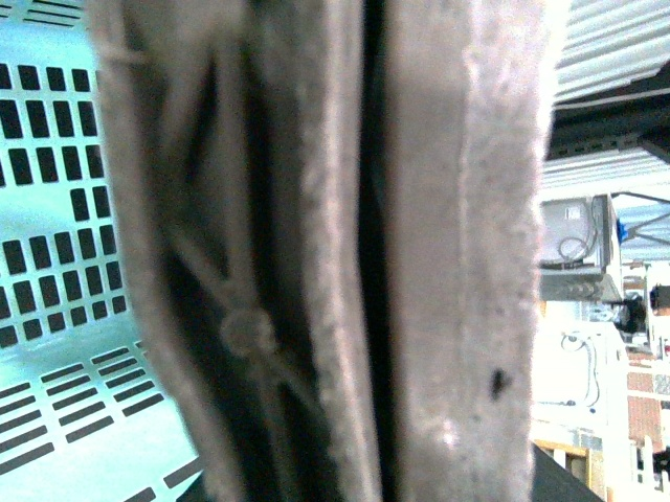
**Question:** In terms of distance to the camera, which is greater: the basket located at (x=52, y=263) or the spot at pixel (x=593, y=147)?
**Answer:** The spot at pixel (x=593, y=147).

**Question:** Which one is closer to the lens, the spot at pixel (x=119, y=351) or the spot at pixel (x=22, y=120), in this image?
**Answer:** The spot at pixel (x=22, y=120).

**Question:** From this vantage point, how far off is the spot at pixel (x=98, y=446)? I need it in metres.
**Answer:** 0.223 metres.

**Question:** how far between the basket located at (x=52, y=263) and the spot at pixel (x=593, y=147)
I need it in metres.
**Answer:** 0.747 metres.

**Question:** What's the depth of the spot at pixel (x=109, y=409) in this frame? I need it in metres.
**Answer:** 0.247 metres.

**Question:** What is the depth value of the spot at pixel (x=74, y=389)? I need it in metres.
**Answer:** 0.256 metres.

